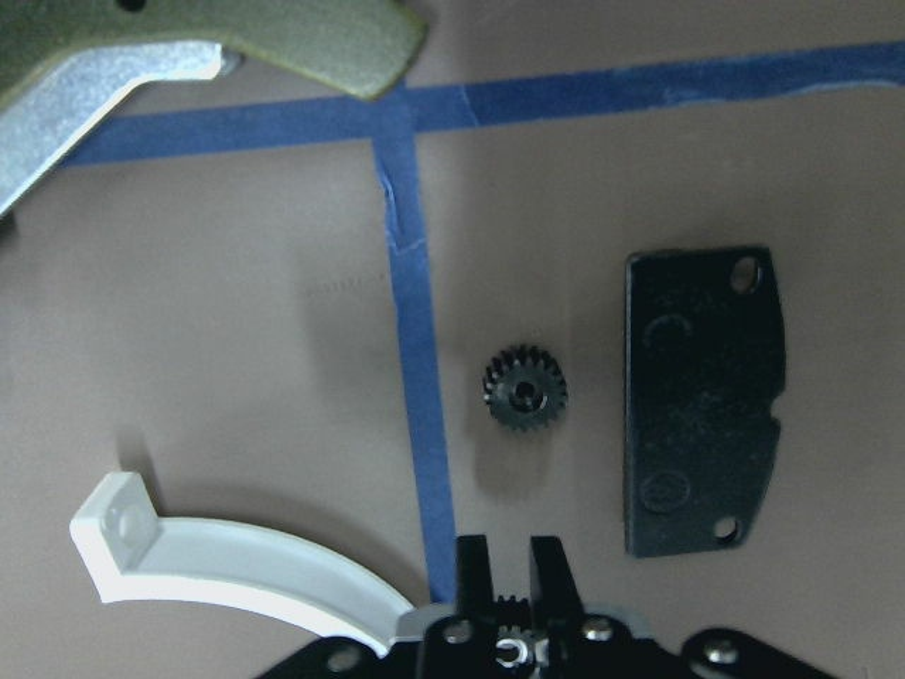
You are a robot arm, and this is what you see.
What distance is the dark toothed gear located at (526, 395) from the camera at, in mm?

173 mm.

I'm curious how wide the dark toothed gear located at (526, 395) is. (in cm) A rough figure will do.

2 cm.

